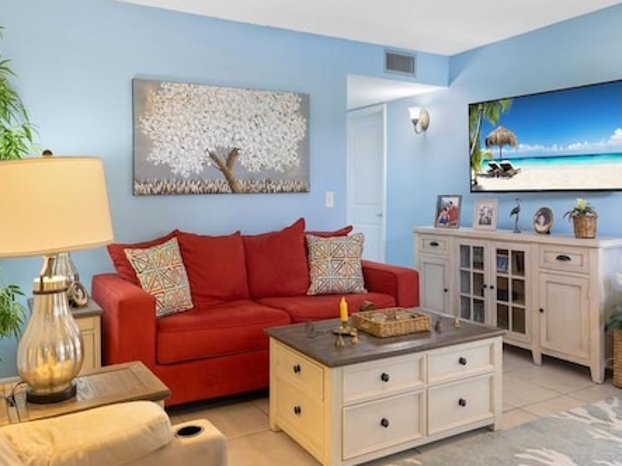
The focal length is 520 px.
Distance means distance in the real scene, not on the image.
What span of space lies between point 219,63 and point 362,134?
2.65 m

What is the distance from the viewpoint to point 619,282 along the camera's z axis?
3.36m

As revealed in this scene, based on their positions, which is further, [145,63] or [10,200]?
[145,63]

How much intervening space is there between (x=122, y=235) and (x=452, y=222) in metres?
2.76

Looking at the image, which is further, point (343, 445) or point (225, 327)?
point (225, 327)

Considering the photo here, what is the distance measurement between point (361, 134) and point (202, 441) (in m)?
5.05

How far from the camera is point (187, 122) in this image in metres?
3.56

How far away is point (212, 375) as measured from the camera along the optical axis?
9.46ft

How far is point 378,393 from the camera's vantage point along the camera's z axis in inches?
91.8

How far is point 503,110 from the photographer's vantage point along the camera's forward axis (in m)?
4.25

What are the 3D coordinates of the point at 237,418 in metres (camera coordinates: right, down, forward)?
(-0.39, 0.99, 2.84)

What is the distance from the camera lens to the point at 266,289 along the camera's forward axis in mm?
3487

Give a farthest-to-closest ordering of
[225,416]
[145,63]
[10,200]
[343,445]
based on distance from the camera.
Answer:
[145,63], [225,416], [343,445], [10,200]

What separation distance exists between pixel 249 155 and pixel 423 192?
2.08 metres

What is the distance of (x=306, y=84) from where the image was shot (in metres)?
4.09

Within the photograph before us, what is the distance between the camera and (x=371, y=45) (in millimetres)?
4407

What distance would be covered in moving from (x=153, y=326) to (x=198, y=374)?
0.38 metres

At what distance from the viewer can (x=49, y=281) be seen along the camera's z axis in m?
1.58

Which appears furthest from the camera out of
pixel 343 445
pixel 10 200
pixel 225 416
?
pixel 225 416

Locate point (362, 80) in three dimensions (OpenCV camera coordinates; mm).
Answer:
(459, -1361, 4565)

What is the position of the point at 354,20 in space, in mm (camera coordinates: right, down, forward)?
(322, -1583, 3771)

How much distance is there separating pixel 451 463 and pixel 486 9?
292 centimetres
